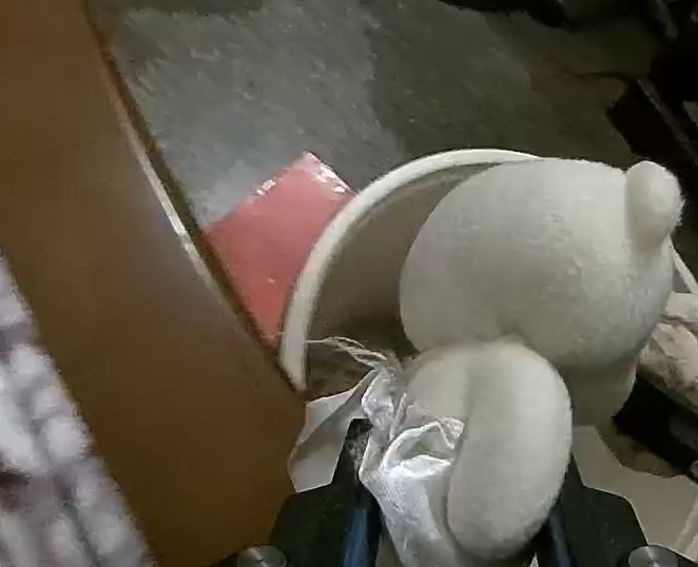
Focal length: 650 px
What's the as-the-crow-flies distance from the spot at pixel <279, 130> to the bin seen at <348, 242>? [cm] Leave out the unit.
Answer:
51.5
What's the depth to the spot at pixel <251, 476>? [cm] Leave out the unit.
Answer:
17.2
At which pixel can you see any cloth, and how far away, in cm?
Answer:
<691, 353>, 16.4 centimetres
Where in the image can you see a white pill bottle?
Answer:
no white pill bottle in this image
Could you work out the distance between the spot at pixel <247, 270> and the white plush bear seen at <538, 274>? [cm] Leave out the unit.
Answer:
48.2
